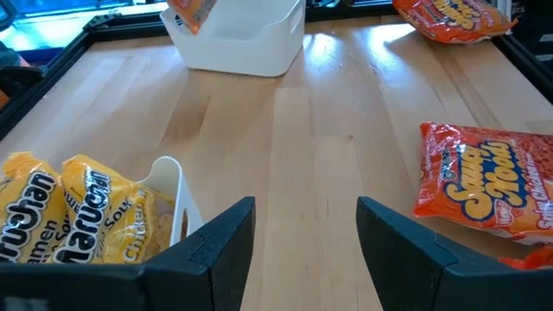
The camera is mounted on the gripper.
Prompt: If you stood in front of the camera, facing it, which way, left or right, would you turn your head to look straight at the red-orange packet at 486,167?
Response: left

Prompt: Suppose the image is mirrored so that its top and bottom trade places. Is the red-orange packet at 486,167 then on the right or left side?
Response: right

